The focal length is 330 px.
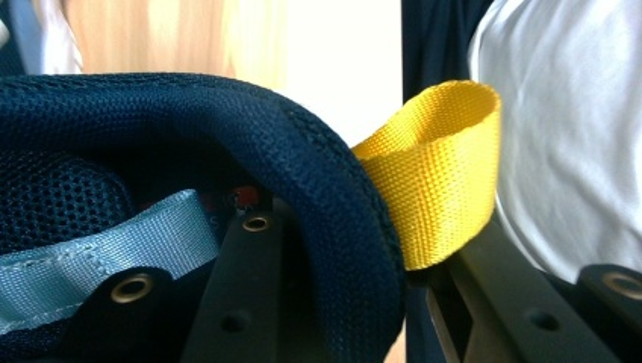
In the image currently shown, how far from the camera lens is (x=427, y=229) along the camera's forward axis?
0.231 feet

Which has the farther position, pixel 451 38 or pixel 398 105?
pixel 451 38

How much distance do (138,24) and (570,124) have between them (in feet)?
0.981

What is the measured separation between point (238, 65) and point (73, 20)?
4.61 inches

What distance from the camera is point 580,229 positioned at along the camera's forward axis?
8.65 inches

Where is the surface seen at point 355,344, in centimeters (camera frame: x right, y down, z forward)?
(0.7, 3.3, 6.7)

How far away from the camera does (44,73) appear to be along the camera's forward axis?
22.7cm

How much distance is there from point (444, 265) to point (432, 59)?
25.7cm

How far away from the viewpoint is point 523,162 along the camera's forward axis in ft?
0.791

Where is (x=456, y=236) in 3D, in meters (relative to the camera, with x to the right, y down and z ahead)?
(0.029, 0.012, 0.070)

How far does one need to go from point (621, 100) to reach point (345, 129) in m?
0.167

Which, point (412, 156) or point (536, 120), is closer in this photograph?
point (412, 156)

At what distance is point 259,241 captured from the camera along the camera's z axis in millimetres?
73

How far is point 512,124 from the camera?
0.793 feet

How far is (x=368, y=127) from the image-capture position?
0.233m

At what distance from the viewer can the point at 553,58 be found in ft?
0.722

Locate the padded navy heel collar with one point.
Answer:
(250,136)

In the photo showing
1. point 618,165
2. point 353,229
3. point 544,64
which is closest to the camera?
point 353,229
